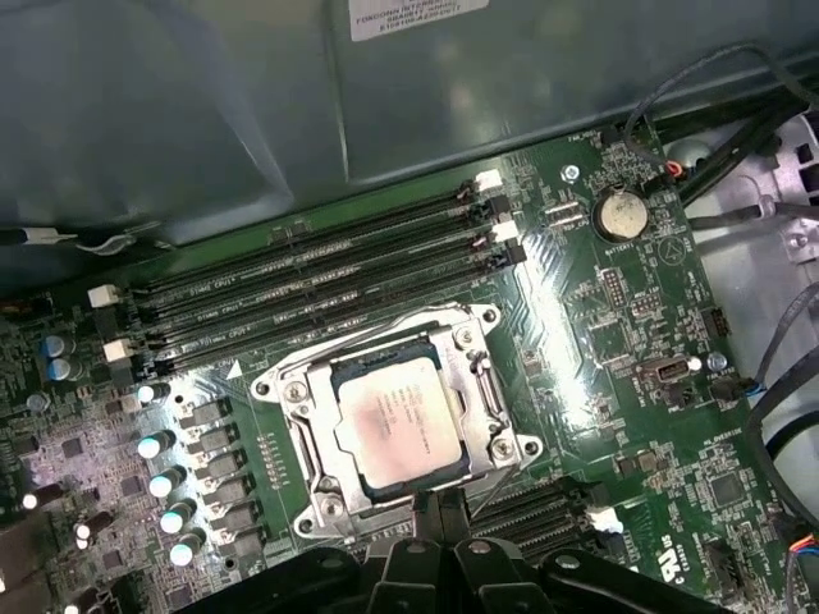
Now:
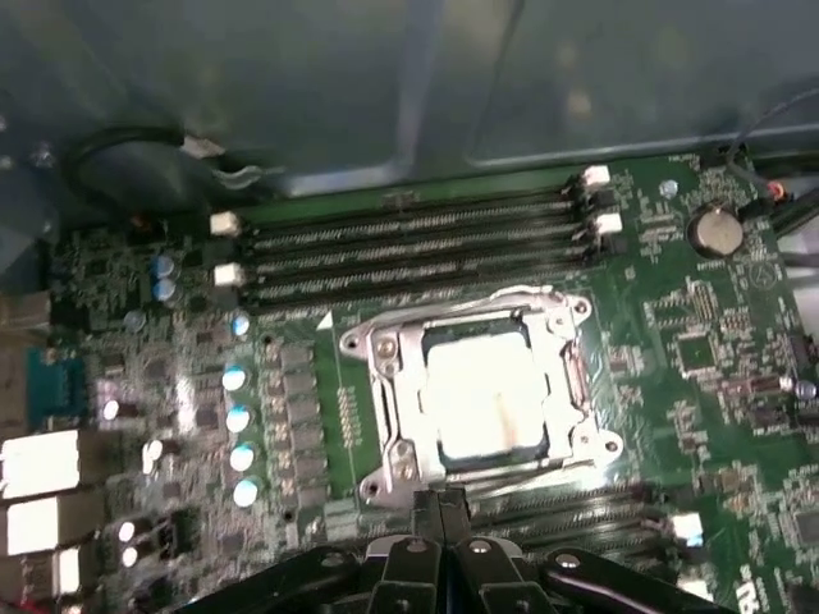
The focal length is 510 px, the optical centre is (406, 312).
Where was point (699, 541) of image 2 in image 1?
[616, 530]
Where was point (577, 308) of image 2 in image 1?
[486, 317]
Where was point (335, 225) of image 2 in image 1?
[228, 270]
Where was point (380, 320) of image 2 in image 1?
[287, 363]
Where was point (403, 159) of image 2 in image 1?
[277, 191]
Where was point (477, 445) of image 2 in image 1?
[399, 472]
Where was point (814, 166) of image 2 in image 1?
[723, 118]
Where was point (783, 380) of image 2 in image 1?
[691, 362]
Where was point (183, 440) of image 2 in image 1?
[114, 511]
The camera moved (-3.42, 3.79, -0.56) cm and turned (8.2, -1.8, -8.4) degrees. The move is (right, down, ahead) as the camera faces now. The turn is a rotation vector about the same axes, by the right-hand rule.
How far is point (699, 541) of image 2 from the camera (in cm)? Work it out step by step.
Same point in image 1: (616, 530)
Lens distortion: small
Corrected for the turn = (616, 530) rotated by (-8.2, 1.8, 8.4) degrees = (610, 660)
Disparity in y = 660 - 541 = 119 px
Pixels from centre = 660 - 312 = 348 px
Depth = (focal length * move down - pixels from centre * move ahead) / disparity = (510 * 3.79 - 348 * (-0.56)) / 119 = (1932.9 - (-194.88)) / 119 = 2127.78 / 119 = 17.9 cm
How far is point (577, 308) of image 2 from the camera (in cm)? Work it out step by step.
Same point in image 1: (486, 317)
Lens distortion: small
Corrected for the turn = (486, 317) rotated by (-8.2, 1.8, 8.4) degrees = (497, 404)
Disparity in y = 404 - 308 = 96 px
Pixels from centre = 404 - 312 = 92 px
Depth = (focal length * move down - pixels from centre * move ahead) / disparity = (510 * 3.79 - 92 * (-0.56)) / 96 = (1932.9 - (-51.52)) / 96 = 1984.42 / 96 = 20.7 cm
